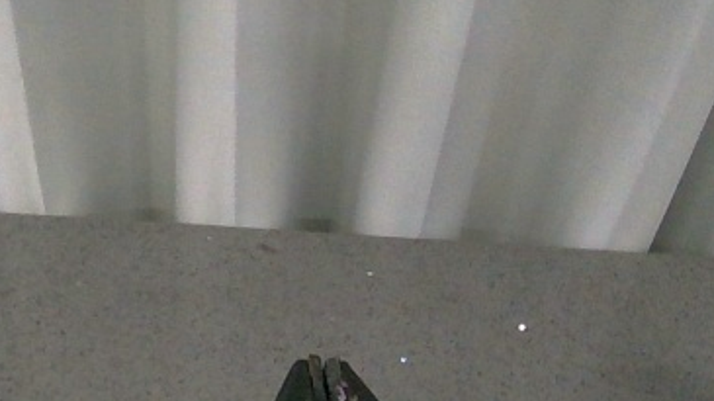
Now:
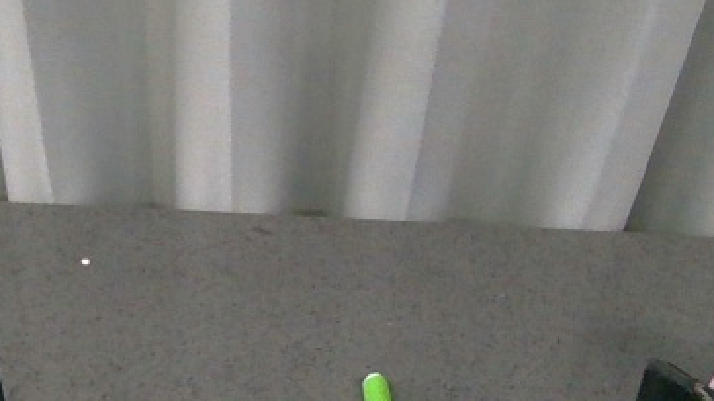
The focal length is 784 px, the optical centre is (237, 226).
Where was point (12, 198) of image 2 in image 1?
[2, 208]
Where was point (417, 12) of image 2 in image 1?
[439, 21]
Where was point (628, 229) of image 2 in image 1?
[655, 250]
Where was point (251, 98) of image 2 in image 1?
[257, 109]
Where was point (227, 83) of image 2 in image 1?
[232, 92]
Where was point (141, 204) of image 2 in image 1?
[139, 214]
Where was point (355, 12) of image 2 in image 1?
[371, 18]
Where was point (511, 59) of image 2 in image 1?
[538, 70]
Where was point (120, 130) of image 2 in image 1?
[116, 137]
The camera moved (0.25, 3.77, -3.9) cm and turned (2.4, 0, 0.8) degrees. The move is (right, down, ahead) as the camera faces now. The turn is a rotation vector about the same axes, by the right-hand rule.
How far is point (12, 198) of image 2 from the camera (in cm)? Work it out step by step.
Match in image 1: (2, 208)
Lens distortion: small
With the camera's turn undone = (2, 208) rotated by (-2.4, 0, -0.8) degrees = (2, 244)
Disparity in y = 244 − 198 = 46 px
Pixels from centre = 244 − 226 = 18 px
Depth = (focal length × move down − pixels from centre × move ahead) ÷ disparity = (784 × 3.77 − 18 × (-3.9)) ÷ 46 = (2955.68 − (-70.2)) ÷ 46 = 3025.88 ÷ 46 = 65.8 cm
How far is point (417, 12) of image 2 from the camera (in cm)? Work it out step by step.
Match in image 1: (439, 21)
Lens distortion: small
With the camera's turn undone = (439, 21) rotated by (-2.4, 0, -0.8) degrees = (434, 53)
Disparity in y = 53 − 12 = 41 px
Pixels from centre = 53 − 226 = -173 px
Depth = (focal length × move down − pixels from centre × move ahead) ÷ disparity = (784 × 3.77 − (-173) × (-3.9)) ÷ 41 = (2955.68 − 674.7) ÷ 41 = 2280.98 ÷ 41 = 55.6 cm
